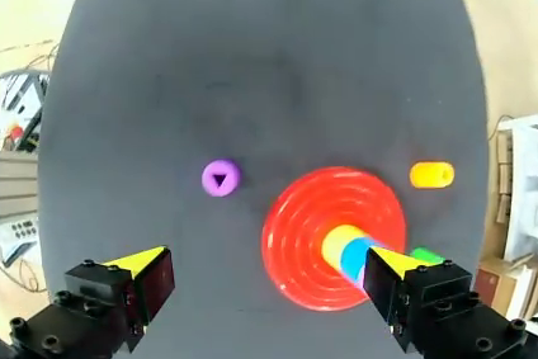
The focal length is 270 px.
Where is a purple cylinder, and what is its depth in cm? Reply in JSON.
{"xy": [218, 179], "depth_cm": 23.9}
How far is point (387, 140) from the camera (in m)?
0.31
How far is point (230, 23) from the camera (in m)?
0.29
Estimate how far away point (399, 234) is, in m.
0.28
